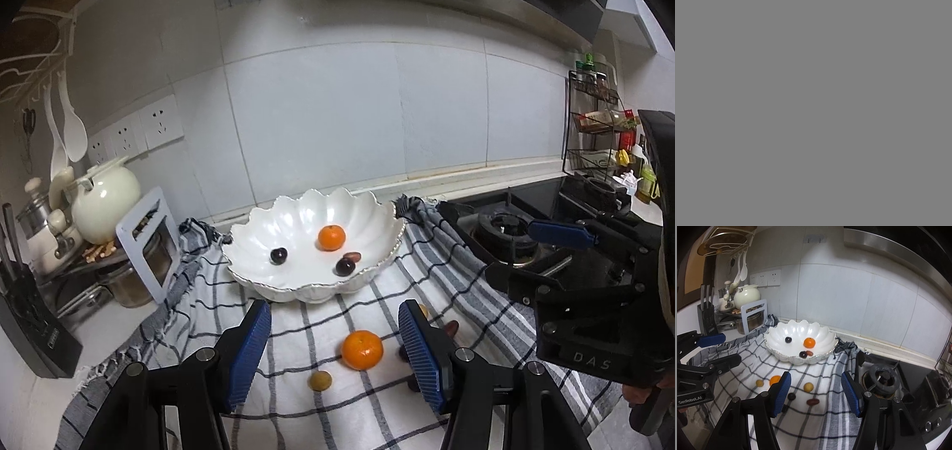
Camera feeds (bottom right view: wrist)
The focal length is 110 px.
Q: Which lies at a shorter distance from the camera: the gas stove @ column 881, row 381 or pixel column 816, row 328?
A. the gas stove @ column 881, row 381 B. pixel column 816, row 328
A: A
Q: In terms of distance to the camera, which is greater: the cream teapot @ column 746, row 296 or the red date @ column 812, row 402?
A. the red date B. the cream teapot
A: B
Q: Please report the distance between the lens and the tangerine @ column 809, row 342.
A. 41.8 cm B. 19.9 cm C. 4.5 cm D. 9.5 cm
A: A
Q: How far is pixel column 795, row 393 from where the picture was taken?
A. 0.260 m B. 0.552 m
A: A
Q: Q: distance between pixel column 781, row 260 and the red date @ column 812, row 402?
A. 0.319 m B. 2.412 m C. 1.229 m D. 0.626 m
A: D
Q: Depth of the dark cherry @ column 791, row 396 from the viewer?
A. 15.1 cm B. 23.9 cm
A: B
